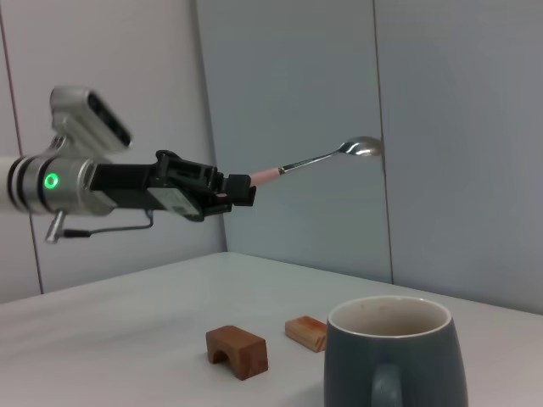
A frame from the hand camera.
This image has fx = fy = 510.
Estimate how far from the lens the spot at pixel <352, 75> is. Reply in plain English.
68.9 centimeters from the camera.
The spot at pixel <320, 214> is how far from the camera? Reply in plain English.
78.4 centimeters from the camera.
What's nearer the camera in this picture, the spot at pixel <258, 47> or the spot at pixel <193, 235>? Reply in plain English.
It's the spot at pixel <258, 47>.
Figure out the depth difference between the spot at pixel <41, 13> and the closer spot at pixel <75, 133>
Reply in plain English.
Estimated 31.3 centimeters.
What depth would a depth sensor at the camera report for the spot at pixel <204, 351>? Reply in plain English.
Its depth is about 52.2 centimeters.
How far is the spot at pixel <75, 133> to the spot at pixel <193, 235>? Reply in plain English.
48.8 centimeters
